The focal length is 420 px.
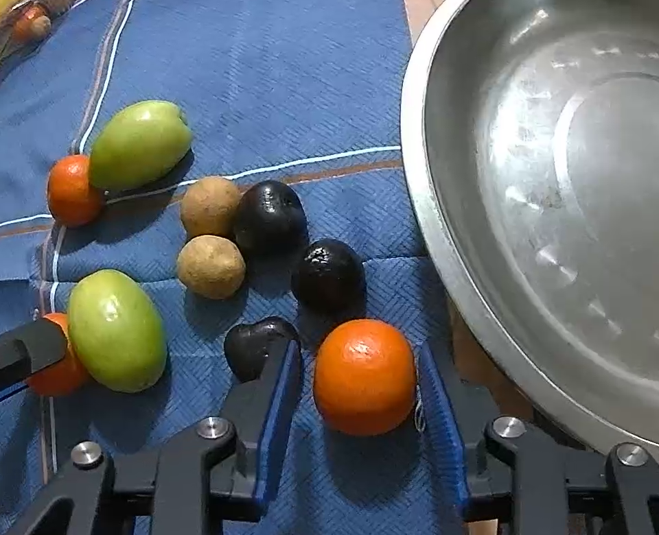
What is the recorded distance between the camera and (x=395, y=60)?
173 mm

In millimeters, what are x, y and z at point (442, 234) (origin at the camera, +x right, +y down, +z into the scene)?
(33, -9, 118)

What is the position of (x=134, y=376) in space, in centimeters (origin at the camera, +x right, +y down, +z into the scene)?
(-7.3, 4.1, 14.2)

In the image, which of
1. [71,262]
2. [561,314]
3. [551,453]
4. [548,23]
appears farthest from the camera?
[71,262]

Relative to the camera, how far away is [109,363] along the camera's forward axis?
0.138 metres

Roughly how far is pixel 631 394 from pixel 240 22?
256mm

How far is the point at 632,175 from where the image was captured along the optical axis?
138 millimetres

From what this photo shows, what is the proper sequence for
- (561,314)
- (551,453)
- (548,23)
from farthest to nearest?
(548,23), (561,314), (551,453)

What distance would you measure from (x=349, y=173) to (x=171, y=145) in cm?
8.1

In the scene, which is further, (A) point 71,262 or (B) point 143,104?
(A) point 71,262

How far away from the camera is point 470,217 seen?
13.6 centimetres

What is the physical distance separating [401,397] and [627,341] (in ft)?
0.286

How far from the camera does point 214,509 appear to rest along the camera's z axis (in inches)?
2.55

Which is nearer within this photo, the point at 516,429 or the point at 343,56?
the point at 516,429

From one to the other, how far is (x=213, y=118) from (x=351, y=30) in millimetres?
80

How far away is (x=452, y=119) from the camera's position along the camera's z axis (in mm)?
144

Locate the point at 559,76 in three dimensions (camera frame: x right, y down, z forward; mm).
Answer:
(104, -86, 155)

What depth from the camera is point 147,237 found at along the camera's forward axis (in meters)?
0.182

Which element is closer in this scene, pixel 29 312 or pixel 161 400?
pixel 161 400

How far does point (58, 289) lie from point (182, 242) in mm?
82

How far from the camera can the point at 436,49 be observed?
0.138m

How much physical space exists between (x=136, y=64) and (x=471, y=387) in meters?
0.252

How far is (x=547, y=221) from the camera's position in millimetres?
142
